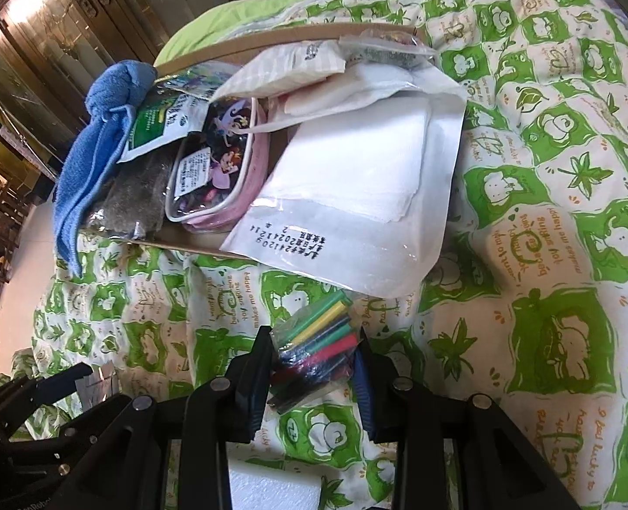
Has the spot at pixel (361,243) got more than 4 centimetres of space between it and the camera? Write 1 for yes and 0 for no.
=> 1
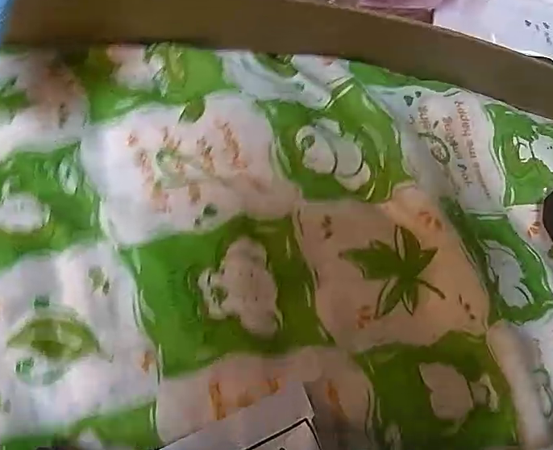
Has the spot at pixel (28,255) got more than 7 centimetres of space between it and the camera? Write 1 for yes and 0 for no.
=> 1
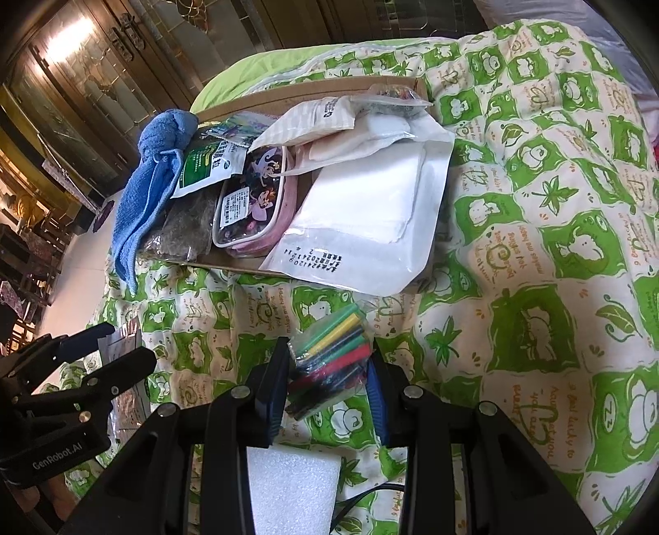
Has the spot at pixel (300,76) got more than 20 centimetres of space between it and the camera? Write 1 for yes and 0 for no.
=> 1
